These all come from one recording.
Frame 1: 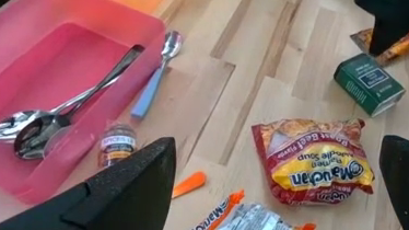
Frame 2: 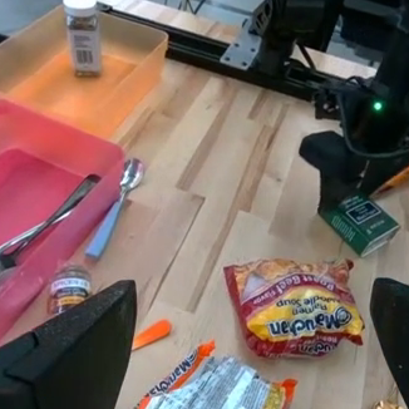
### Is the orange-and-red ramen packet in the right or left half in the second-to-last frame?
Right

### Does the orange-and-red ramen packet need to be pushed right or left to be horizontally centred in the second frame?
Left

